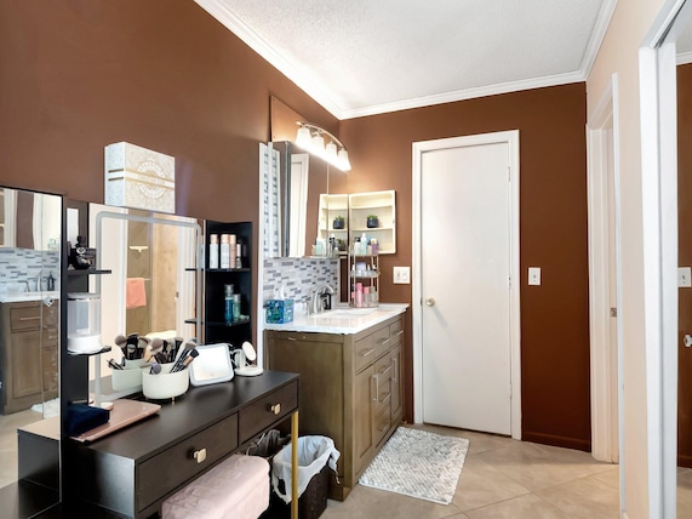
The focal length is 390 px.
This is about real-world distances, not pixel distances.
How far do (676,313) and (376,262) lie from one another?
6.92 ft

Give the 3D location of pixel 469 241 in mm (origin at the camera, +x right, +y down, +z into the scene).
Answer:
(953, -136, 3004)

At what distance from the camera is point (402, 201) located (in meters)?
3.21

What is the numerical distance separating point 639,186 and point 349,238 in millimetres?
2056

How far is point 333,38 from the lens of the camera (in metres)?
2.27

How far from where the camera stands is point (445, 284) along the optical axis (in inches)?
121

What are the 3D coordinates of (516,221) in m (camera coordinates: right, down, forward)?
(1.25, -0.28, 2.86)

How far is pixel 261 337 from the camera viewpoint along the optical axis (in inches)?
90.4

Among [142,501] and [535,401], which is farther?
[535,401]

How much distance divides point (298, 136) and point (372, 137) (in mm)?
898

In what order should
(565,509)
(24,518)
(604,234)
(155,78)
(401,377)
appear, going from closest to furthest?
(24,518) → (155,78) → (565,509) → (604,234) → (401,377)

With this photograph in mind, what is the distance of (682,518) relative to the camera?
4.34 feet

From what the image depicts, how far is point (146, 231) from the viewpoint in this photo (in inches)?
61.7

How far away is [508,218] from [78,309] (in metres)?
2.67

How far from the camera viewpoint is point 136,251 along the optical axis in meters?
1.54

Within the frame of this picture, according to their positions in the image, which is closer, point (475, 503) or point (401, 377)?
point (475, 503)

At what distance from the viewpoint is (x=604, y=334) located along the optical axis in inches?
100

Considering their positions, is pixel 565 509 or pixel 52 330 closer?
pixel 52 330

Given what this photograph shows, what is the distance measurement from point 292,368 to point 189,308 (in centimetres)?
76

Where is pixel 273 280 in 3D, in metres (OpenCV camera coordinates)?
(-0.47, 0.14, 2.53)

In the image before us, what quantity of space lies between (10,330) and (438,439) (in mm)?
2635

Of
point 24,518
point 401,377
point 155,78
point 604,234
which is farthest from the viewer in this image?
point 401,377

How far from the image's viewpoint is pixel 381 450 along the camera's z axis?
263 cm
